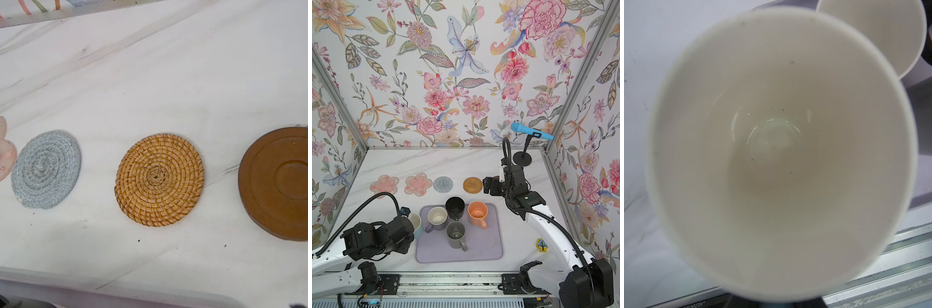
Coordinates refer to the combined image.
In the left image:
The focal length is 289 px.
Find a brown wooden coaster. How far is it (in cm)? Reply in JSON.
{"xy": [299, 183], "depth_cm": 28.5}
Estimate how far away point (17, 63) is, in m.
0.508
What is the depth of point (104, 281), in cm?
31.4
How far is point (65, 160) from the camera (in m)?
0.385
